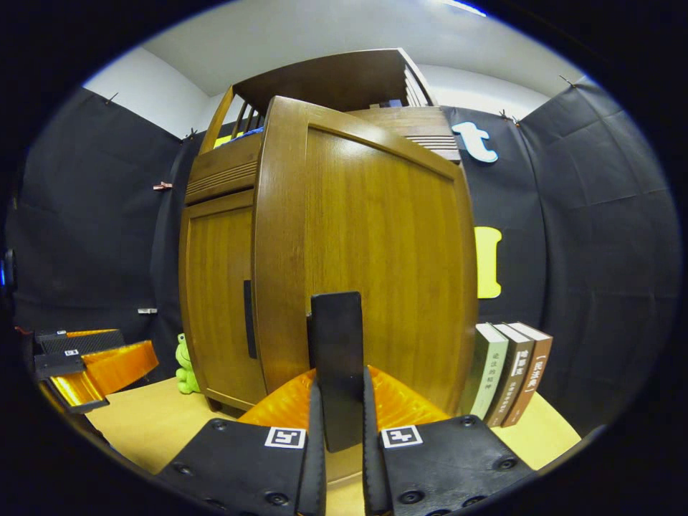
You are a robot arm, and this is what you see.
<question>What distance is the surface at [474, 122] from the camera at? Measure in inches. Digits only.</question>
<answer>35.5</answer>
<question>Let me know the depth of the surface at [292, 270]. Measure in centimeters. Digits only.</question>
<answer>14.9</answer>
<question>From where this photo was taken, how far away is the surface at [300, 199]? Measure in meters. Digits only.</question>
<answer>0.156</answer>
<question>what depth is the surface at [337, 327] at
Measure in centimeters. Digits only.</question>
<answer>11.6</answer>
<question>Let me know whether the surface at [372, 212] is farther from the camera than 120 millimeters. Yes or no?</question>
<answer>Yes.</answer>
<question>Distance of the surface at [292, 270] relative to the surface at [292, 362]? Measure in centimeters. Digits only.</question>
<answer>7.1</answer>
